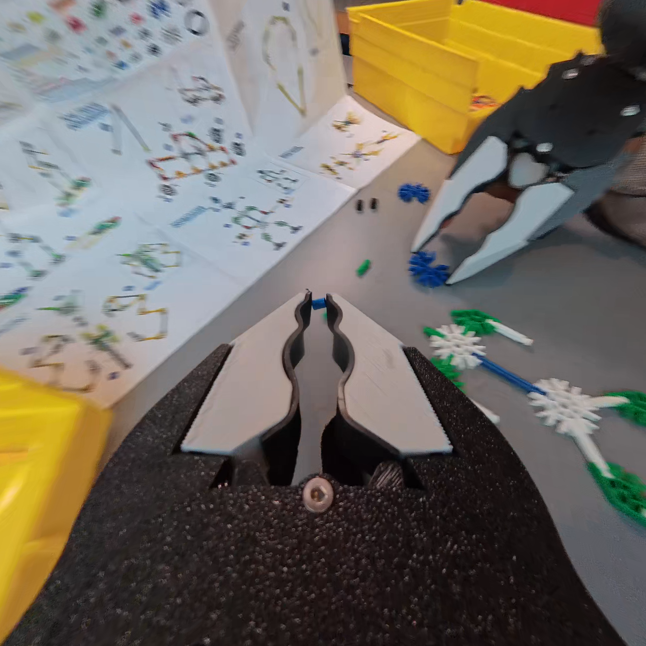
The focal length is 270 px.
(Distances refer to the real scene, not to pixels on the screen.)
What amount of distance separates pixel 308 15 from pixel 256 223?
280 millimetres

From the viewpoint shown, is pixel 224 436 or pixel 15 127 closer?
pixel 224 436

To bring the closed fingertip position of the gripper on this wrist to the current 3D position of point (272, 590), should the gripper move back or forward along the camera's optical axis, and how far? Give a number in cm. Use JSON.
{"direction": "back", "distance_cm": 11.2}

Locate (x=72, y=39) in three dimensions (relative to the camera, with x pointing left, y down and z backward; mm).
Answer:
(201, -228, -218)

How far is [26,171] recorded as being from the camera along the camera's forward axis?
0.258 metres

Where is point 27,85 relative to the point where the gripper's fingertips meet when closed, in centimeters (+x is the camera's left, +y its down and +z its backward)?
(24.2, -18.0, -6.9)

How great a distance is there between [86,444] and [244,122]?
15.34 inches

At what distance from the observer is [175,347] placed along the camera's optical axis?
0.223 m

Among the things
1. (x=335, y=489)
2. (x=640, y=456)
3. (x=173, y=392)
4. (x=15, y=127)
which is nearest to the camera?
(x=335, y=489)

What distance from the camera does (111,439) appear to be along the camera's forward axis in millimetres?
185

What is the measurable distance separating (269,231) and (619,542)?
1.139 feet

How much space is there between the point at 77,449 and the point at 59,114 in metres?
0.300

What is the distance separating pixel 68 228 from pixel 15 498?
0.273 metres

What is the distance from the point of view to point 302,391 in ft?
0.661

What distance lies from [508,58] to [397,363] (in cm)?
61.5

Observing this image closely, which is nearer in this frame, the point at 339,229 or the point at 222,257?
the point at 222,257

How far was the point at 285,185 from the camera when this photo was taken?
0.347 m

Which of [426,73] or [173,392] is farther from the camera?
[426,73]

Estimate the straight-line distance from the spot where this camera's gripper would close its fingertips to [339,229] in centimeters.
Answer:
17.4

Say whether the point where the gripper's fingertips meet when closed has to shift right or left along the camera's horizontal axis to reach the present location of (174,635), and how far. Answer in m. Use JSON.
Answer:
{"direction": "left", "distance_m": 0.020}

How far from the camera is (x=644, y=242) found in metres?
0.268

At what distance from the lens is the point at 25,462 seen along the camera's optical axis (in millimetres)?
175

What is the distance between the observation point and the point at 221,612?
1.53 inches

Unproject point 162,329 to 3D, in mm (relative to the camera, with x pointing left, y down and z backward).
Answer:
(137, 6, -232)

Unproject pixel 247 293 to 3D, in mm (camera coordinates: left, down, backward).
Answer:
(70, -28, -252)

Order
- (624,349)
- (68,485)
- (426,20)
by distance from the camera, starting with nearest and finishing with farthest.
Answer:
(68,485)
(624,349)
(426,20)

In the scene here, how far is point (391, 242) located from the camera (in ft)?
0.942
